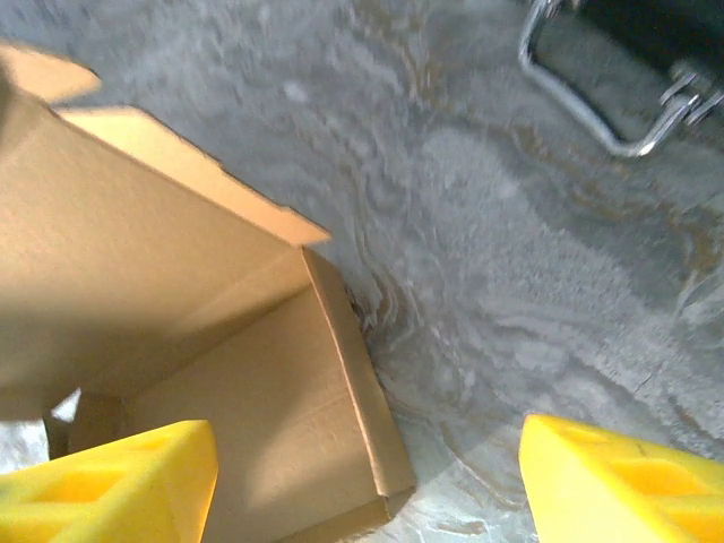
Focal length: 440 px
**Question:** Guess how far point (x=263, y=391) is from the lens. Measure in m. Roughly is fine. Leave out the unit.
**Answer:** 0.29

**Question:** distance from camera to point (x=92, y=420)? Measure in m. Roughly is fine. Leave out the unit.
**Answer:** 0.33

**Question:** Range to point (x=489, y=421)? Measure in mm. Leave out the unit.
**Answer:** 222

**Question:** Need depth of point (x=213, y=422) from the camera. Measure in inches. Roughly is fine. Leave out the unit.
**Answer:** 12

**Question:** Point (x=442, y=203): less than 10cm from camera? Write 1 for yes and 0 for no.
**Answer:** 0

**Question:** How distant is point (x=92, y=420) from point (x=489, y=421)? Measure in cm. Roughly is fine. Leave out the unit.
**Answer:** 29

